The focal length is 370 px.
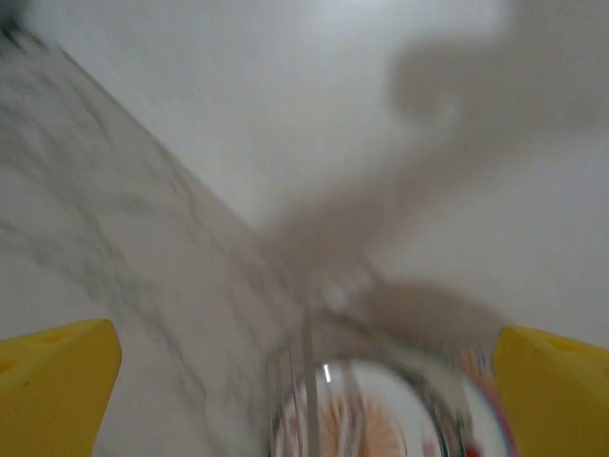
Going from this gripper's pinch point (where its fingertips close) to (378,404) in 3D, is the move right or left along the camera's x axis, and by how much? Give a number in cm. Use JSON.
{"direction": "right", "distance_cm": 7.4}

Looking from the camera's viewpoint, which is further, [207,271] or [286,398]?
[207,271]

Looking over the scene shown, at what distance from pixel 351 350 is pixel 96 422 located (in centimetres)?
35.1

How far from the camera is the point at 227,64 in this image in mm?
426

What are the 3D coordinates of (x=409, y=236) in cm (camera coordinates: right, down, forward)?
(14.1, 1.3, 49.3)

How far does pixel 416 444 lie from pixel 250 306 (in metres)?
0.246

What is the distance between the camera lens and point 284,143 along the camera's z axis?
0.464 meters

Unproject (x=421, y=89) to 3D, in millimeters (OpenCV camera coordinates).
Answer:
(123, -143, 387)

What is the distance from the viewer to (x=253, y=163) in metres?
0.492

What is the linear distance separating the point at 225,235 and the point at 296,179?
4.96 inches

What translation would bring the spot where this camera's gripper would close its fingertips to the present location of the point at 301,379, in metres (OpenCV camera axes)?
(-0.003, 0.144, 0.328)

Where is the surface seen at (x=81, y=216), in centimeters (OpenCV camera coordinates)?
(-22.9, -1.1, 38.1)

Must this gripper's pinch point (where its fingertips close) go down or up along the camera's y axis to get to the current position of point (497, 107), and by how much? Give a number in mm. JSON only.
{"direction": "up", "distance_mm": 152}

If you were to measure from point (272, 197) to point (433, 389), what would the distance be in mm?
307

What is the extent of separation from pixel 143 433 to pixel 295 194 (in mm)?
316

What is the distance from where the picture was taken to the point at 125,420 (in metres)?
0.312

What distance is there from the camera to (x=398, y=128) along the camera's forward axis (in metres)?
0.416

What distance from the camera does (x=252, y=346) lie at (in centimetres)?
45.7

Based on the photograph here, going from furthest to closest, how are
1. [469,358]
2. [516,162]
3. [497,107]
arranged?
[469,358]
[516,162]
[497,107]

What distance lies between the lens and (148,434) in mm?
320

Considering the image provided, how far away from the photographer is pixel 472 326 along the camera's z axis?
0.556 m

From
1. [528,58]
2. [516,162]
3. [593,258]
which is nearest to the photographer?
[528,58]

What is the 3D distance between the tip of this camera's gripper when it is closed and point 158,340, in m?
0.319

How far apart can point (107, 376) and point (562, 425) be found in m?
0.100

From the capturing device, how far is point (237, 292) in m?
0.481

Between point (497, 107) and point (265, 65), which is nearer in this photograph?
point (497, 107)

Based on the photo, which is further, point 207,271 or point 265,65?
point 207,271
